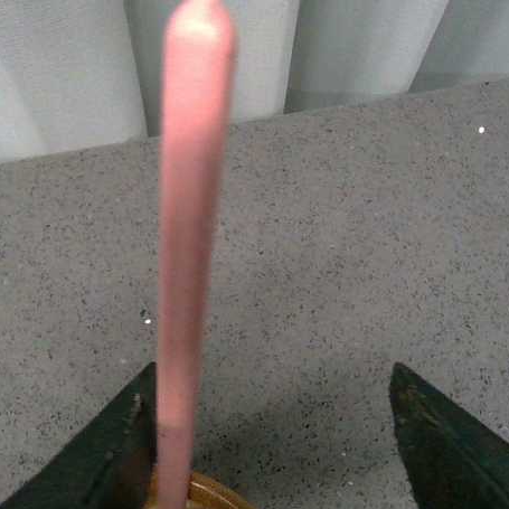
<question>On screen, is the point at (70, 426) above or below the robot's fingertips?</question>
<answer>Below</answer>
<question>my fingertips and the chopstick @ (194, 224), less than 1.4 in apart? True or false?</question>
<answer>False</answer>
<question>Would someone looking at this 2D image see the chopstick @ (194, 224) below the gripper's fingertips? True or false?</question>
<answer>False</answer>
